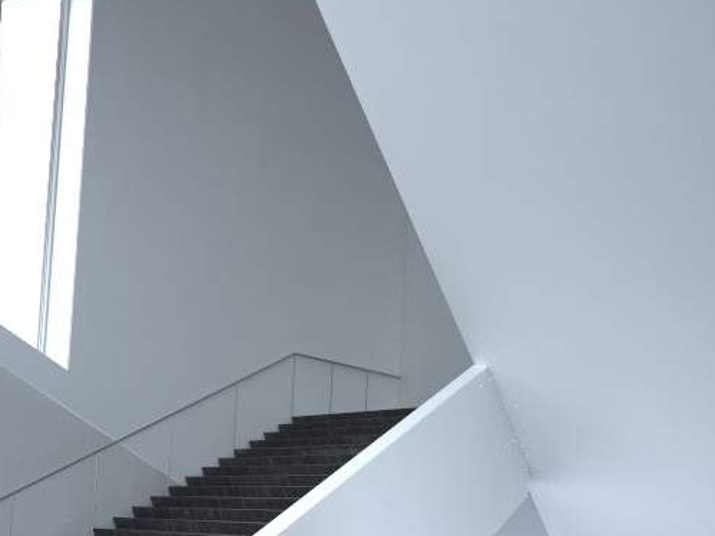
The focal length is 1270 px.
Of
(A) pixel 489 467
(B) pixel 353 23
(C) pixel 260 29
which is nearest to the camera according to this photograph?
(B) pixel 353 23

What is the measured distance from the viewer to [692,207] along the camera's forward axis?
10.8 m

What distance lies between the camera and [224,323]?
67.1 ft

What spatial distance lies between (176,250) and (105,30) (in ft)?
11.2

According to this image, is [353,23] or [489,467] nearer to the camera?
[353,23]

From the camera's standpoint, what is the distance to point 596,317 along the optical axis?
13002 millimetres

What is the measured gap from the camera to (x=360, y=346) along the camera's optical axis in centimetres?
2361

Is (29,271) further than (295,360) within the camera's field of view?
No

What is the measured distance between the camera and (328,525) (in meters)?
11.6

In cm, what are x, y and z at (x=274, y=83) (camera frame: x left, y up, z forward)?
(144, 315, 2214)

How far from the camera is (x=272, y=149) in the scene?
21938mm

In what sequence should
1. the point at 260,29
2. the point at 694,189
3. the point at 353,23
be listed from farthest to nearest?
the point at 260,29 → the point at 353,23 → the point at 694,189

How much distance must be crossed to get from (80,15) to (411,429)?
352 inches

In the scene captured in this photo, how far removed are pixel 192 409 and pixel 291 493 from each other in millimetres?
3536

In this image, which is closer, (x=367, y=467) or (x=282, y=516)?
(x=282, y=516)

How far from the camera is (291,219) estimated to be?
2220cm

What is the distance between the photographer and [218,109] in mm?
20831

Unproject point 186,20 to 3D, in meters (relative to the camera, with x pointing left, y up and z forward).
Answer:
(2.71, 3.89, 20.38)

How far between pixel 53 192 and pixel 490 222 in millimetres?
7814

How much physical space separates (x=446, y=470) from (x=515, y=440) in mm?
2327

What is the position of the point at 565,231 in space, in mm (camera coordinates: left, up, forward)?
(-1973, 338, 12307)

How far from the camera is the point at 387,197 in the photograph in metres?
24.8

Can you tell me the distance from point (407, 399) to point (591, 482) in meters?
8.80
